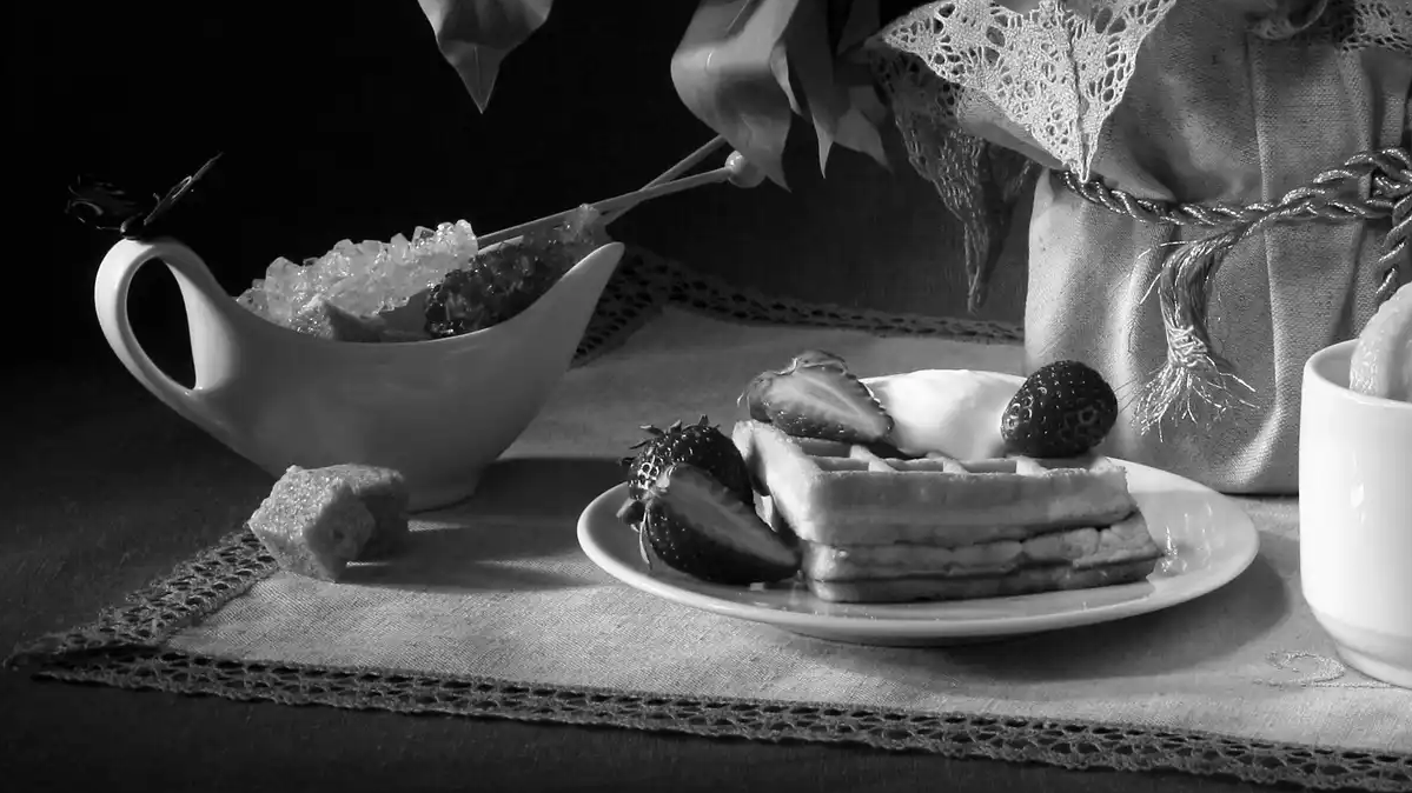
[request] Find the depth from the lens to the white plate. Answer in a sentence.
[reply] It's 106.2 cm away.
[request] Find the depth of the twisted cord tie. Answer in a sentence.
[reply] It's 109.3 cm away.
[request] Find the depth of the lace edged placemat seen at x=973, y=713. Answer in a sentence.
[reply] It's 95.6 cm away.
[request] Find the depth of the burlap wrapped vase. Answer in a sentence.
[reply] It's 109.5 cm away.
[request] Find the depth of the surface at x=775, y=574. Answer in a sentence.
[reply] It's 99.9 cm away.
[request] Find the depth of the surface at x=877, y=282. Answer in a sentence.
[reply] It's 142.1 cm away.
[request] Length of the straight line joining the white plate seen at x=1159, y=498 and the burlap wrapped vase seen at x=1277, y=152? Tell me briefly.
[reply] Close to 9.6 cm.
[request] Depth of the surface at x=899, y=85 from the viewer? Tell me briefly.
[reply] Approximately 114.4 cm.
